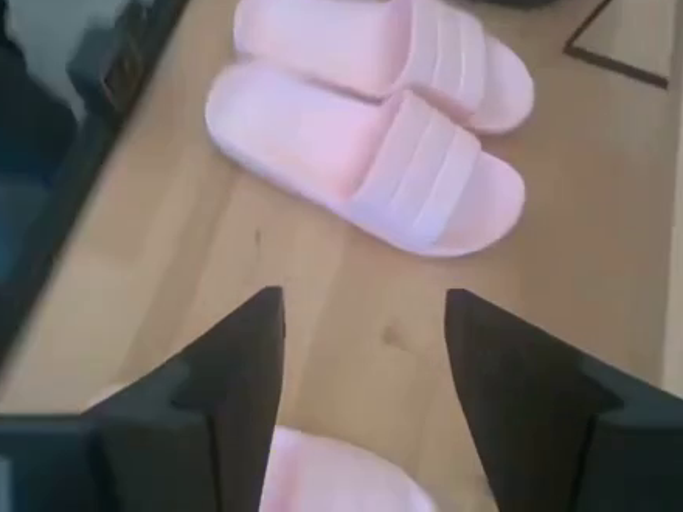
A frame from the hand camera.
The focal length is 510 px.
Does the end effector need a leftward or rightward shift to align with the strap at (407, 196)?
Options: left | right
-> right
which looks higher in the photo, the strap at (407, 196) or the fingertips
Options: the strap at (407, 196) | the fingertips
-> the strap at (407, 196)
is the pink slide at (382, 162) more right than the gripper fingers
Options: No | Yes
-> Yes
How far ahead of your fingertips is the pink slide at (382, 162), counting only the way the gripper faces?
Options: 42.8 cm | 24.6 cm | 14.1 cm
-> 24.6 cm
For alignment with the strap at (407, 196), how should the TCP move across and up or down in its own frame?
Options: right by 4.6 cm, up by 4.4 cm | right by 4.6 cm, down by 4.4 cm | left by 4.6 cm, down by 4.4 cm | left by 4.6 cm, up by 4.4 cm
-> right by 4.6 cm, down by 4.4 cm
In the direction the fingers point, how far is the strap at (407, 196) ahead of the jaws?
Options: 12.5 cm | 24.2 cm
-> 24.2 cm
